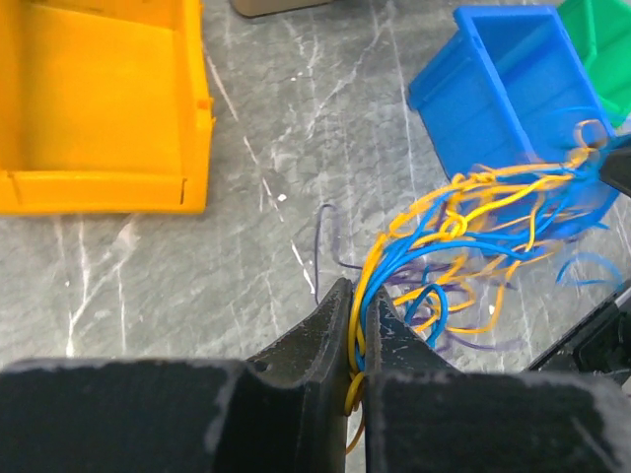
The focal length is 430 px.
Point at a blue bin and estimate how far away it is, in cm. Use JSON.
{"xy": [502, 98], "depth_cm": 36.9}
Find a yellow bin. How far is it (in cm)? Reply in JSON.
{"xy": [90, 120], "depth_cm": 30.8}
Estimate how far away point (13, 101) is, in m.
0.271
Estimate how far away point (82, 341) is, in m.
0.274
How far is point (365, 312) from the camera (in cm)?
11.1
